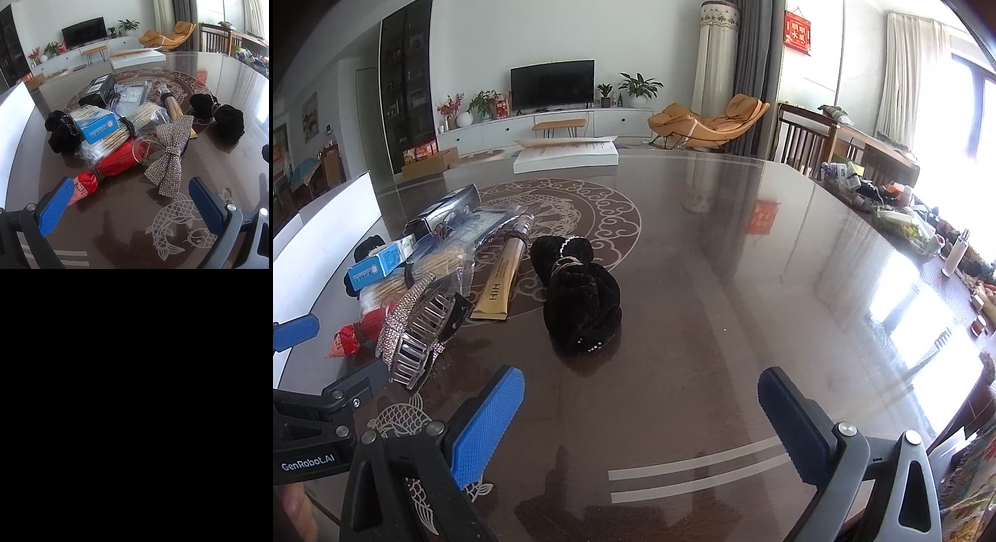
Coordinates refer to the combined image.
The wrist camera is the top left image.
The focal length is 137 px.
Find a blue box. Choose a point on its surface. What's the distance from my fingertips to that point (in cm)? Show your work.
Where the fingertips would meet: at (130, 174), depth ≈ 13.1 cm
Blue box: at (96, 125), depth ≈ 14.7 cm
Ahead = object depth − fingertip depth = 14.7 − 13.1 = 1.6 cm
Right of the fingertips ≈ -3.7 cm
Down from the fingertips ≈ -5.0 cm
Straight-line distance = √(ahead² + right² + down²) = √(1.6² + (-3.7)² + (-5.0)²) = 6.4 cm
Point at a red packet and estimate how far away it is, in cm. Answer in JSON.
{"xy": [116, 162], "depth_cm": 16.0}
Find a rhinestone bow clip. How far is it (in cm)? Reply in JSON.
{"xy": [169, 156], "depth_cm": 12.7}
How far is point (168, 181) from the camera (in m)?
0.125
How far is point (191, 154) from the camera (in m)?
0.180
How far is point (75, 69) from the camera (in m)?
2.331
